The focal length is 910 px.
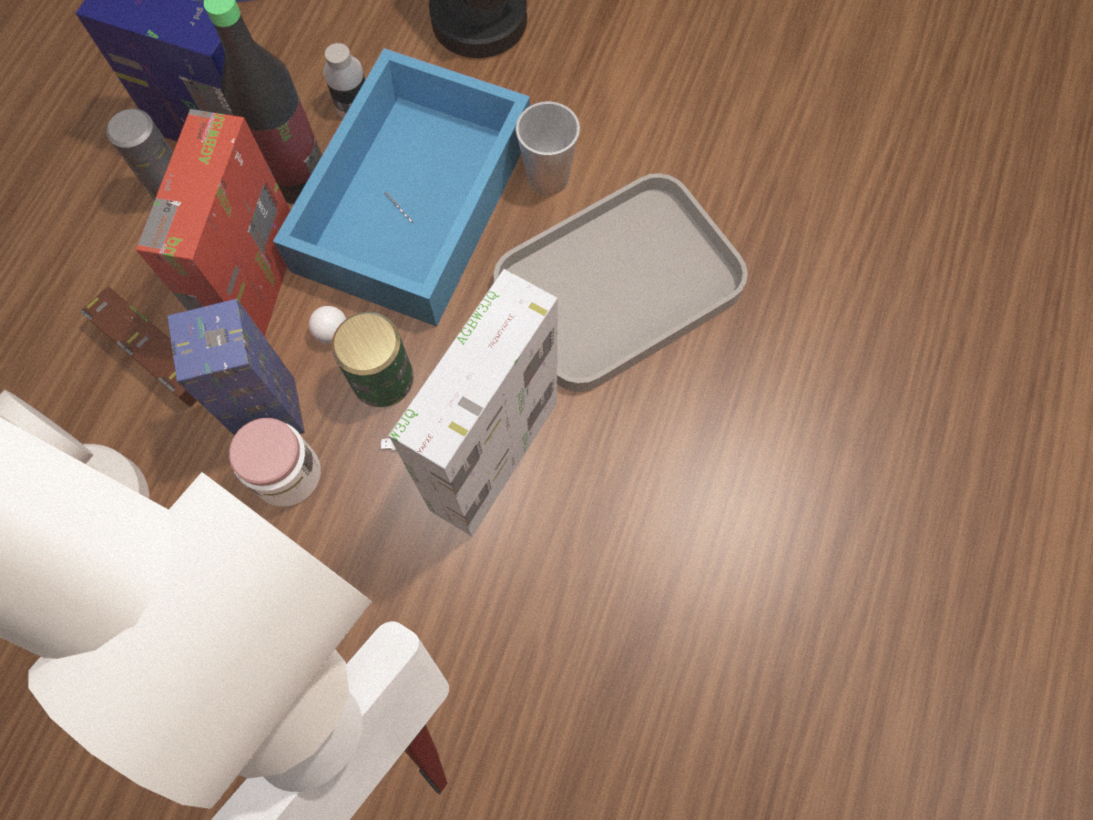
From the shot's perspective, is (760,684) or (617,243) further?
(617,243)

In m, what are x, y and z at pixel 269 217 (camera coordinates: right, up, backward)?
(-0.321, 0.223, -1.050)

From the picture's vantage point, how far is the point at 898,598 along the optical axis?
99.0cm

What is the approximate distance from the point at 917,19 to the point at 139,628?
1280 mm

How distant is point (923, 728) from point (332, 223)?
2.937 ft

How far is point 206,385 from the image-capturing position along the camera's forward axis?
34.65 inches

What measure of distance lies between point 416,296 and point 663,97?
1.492ft

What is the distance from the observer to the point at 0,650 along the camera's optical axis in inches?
38.49

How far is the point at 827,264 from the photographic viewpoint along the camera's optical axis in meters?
1.128

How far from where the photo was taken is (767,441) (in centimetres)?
105.1

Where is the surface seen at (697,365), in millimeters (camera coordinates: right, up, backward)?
(180, 53, -1084)

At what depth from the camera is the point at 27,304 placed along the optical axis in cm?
111.7

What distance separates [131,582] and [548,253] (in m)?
0.824

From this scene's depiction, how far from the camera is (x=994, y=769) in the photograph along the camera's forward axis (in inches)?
36.66

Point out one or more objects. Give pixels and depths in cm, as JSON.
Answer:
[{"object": "jar", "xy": [274, 462], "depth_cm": 94.7}, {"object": "box", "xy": [232, 367], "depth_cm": 86.0}]

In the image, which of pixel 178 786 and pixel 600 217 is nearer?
pixel 178 786

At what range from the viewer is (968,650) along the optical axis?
97.1cm
